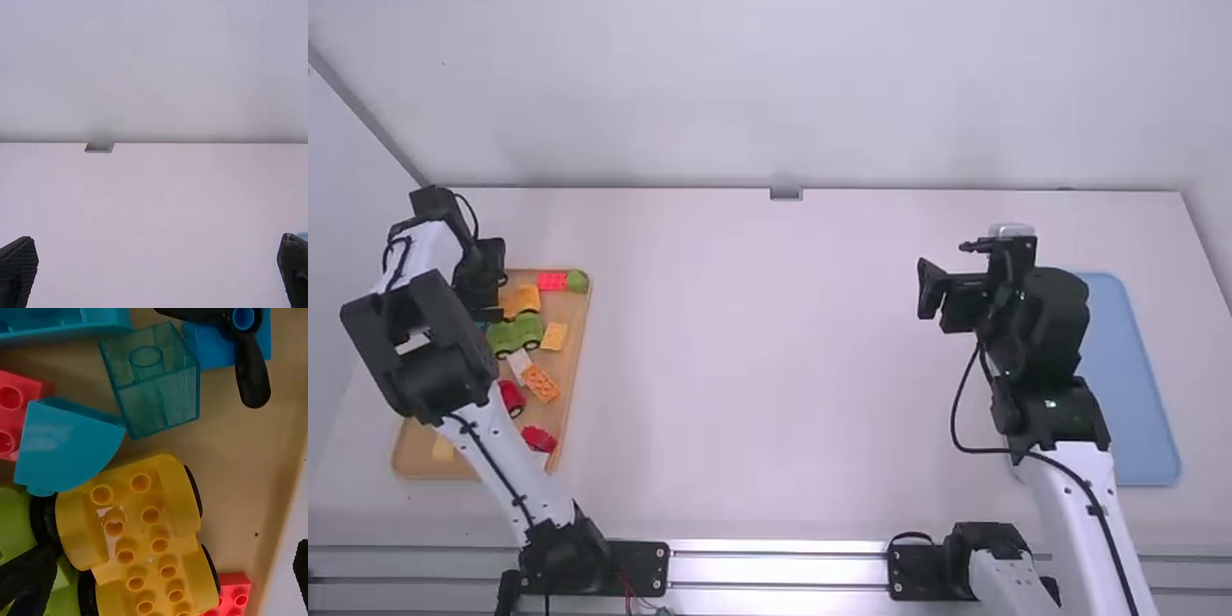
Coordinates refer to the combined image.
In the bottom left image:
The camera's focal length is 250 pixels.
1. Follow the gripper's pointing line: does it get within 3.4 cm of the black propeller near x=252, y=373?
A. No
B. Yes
A. No
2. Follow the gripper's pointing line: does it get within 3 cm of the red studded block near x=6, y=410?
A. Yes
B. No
B. No
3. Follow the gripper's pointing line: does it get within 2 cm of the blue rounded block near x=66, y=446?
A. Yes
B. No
B. No
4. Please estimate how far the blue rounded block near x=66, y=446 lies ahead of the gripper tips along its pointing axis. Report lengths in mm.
15 mm
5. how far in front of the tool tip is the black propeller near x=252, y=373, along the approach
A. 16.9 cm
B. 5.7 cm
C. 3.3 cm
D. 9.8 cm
C. 3.3 cm
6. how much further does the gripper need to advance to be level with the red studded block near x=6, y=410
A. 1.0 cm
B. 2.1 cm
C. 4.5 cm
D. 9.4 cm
B. 2.1 cm
